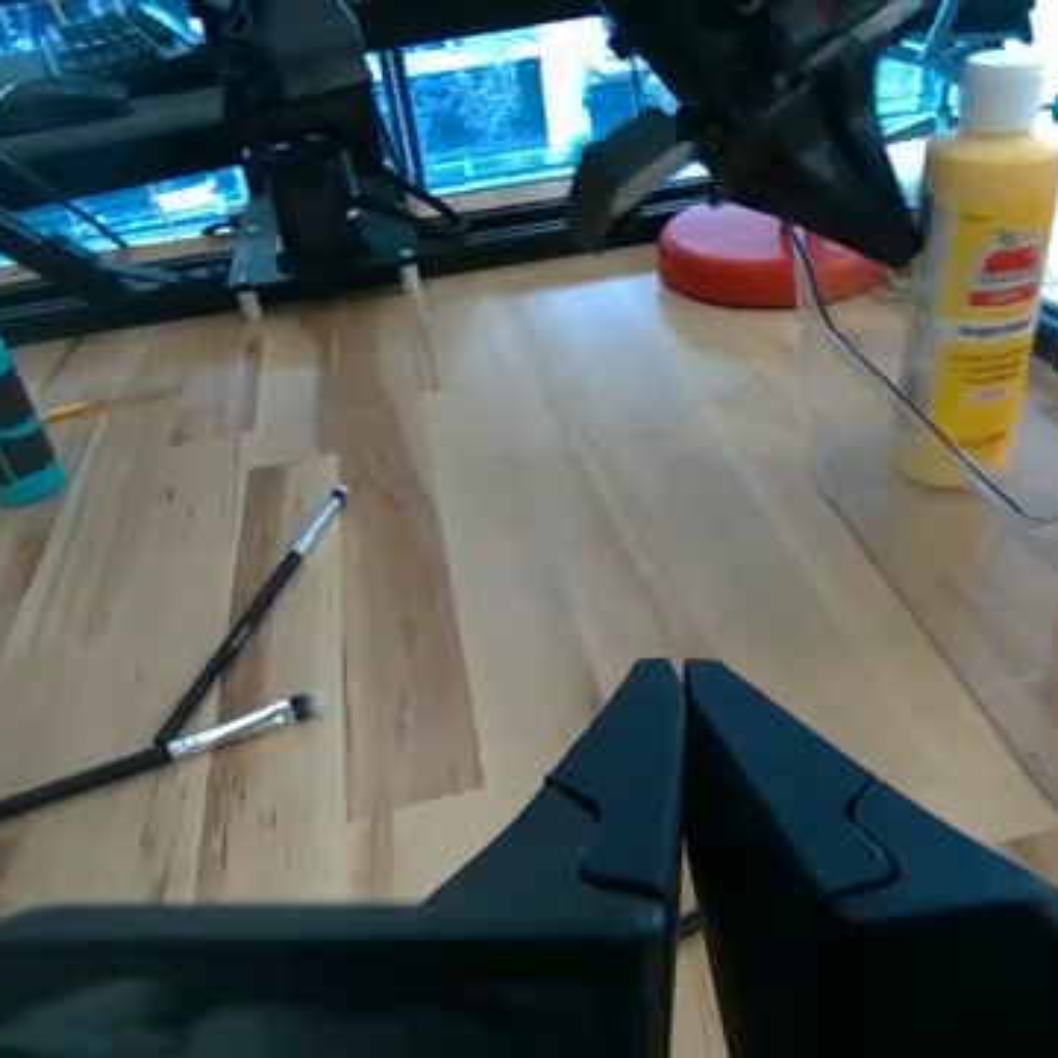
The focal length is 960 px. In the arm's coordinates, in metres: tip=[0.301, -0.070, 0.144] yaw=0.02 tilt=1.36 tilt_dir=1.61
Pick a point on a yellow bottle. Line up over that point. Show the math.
Yellow bottle: at (980, 251)
Where the gripper would land: below the image
Gap right in the image ≈ 0.124 m
Gap up in the image ≈ 0.263 m
Image right, in the arm's axes = (cos(yaw), sin(yaw)) = (cos(0.02), sin(0.02)) = (1.000, 0.020)
Image up, in the arm's axes = (-sin(yaw), cos(yaw)) = (-0.020, 1.000)
Move = gap right × image right + gap up × image up = 0.124 × (1.000, 0.020) + 0.263 × (-0.020, 1.000) = (0.119, 0.265) m
Goal = tip + move = (0.301, -0.070) + (0.119, 0.265) = (0.420, 0.195) m
Distance to move = √(0.119² + 0.265²) = 0.290 m
Lined up before moving (within 0.02 m)? 0.290 ≥ 0.02, so no
